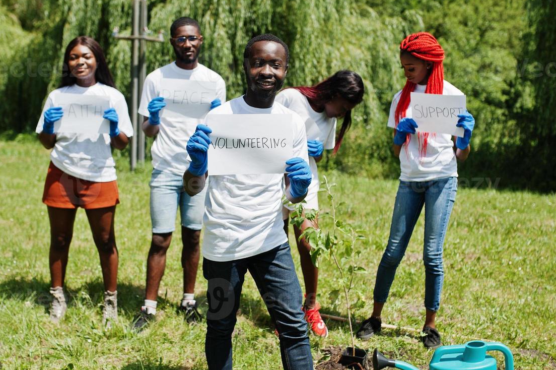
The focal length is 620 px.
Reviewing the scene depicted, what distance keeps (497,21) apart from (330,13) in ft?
50.3

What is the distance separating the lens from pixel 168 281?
530cm

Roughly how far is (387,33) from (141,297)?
10.2m

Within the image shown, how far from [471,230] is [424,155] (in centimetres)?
356

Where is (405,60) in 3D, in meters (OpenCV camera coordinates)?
(0.79, -0.78, 3.93)

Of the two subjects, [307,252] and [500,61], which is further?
[500,61]

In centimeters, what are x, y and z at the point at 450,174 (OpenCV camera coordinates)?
(109, -7, 397)

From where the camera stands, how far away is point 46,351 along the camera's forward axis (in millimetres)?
3907

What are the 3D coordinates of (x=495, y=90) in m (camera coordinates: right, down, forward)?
(5.82, -2.51, 16.98)

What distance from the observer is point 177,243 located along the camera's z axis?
21.7 feet

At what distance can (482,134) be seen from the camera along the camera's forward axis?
14131mm

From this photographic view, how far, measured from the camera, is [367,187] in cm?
994

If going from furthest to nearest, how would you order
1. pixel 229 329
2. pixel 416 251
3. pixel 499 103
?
pixel 499 103
pixel 416 251
pixel 229 329

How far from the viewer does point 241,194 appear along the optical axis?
2.92 m

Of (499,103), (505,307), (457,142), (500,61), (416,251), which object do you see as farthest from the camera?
(500,61)

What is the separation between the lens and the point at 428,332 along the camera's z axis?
4.17m

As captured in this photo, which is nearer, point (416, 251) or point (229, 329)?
point (229, 329)

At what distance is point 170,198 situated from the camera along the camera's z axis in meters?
4.27

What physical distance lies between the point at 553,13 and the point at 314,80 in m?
4.39

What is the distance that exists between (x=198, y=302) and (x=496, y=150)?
32.3ft

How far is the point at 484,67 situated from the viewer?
22738 mm

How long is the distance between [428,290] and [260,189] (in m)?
1.72

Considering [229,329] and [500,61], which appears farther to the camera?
[500,61]
